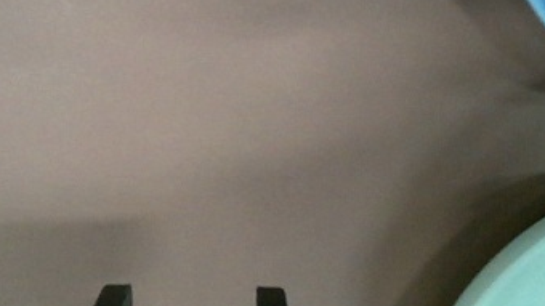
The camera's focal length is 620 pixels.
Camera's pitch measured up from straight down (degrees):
24 degrees
